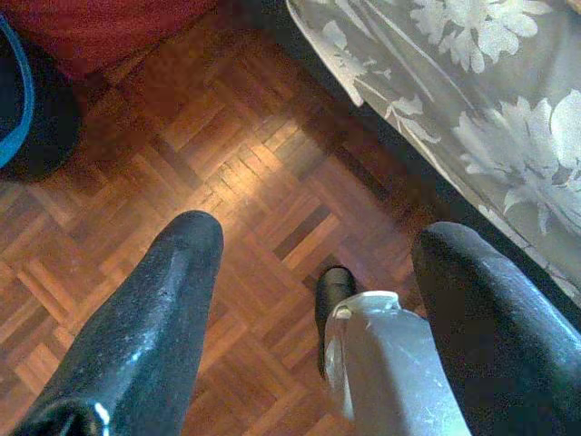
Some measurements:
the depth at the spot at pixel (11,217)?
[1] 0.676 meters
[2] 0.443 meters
[1] 0.676 meters
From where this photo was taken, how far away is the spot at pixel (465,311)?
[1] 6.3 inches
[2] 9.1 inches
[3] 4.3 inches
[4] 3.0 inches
[4] 3.0 inches
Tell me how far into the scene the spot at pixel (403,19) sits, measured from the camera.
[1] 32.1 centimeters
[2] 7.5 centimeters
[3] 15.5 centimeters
[1] 32.1 centimeters
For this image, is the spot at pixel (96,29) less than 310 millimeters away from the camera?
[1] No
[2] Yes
[1] No
